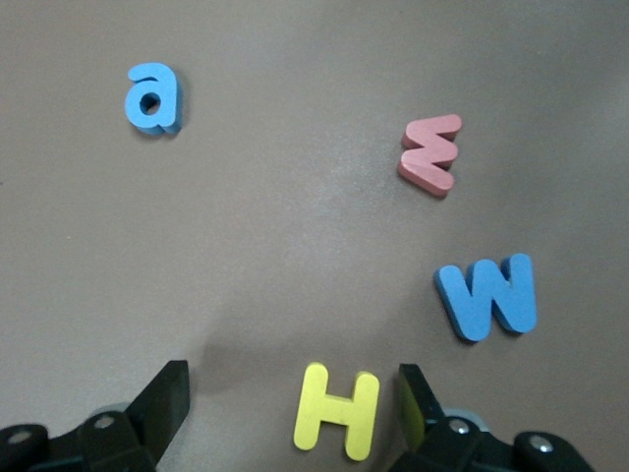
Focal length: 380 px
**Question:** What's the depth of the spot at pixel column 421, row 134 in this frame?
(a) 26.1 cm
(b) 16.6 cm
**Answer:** (b) 16.6 cm

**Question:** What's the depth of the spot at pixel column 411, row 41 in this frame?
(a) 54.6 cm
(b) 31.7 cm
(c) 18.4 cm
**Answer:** (c) 18.4 cm

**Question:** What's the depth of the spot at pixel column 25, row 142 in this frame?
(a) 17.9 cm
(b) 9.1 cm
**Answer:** (a) 17.9 cm

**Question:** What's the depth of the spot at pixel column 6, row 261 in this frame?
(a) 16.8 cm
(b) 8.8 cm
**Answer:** (a) 16.8 cm

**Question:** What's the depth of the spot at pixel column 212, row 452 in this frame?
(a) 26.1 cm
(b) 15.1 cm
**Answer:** (b) 15.1 cm

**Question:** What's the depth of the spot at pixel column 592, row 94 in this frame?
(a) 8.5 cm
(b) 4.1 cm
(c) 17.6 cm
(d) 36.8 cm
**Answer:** (c) 17.6 cm

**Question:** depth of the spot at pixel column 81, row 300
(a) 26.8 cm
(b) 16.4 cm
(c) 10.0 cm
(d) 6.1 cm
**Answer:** (b) 16.4 cm

